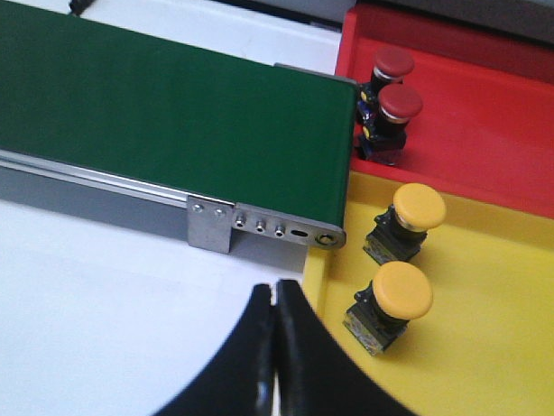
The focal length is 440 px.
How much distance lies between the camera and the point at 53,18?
14.85 inches

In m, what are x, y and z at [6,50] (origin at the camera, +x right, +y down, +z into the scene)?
(-0.216, -0.126, 0.352)

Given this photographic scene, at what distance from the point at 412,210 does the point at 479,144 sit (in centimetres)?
20.4

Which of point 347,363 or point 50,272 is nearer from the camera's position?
point 347,363

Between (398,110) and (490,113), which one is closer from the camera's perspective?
(398,110)

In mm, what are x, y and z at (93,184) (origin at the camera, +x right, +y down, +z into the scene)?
(-130, -17, 314)

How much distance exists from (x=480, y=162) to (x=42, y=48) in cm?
41.5

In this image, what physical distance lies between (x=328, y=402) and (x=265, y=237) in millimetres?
311

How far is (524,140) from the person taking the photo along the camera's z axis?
480 millimetres

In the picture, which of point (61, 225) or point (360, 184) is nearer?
point (61, 225)

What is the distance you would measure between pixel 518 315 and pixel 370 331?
139mm

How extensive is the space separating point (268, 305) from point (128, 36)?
350mm

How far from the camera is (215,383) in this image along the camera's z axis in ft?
0.234

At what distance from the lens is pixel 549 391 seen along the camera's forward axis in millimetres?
334

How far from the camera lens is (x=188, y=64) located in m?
0.372

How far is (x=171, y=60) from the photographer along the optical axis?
0.372 metres

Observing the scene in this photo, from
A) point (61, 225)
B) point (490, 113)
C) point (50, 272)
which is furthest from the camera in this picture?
point (490, 113)

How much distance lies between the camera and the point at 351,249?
37.9 cm

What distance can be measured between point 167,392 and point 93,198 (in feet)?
0.560

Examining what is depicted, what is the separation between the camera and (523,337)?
0.354m

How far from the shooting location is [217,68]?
37.6 cm

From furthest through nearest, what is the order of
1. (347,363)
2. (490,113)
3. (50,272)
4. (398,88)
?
(490,113), (398,88), (50,272), (347,363)

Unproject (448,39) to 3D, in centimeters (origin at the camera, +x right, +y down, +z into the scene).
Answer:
(20.0, -19.7, 51.9)
